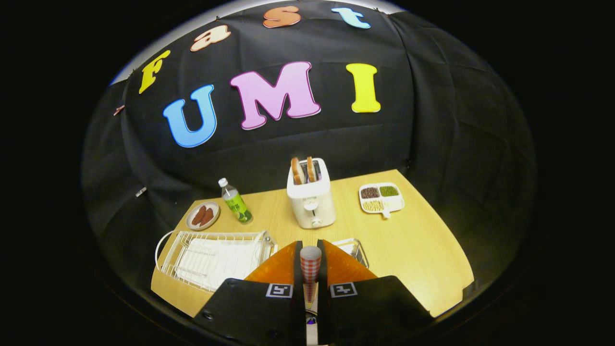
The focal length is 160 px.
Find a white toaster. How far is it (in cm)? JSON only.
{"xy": [310, 197], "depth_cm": 40.0}
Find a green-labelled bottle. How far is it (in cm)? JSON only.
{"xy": [231, 196], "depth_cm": 47.0}
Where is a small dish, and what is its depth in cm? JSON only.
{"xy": [210, 203], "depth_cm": 66.1}
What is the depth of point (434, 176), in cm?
70.6
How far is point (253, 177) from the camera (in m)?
0.741
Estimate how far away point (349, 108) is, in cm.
63.2
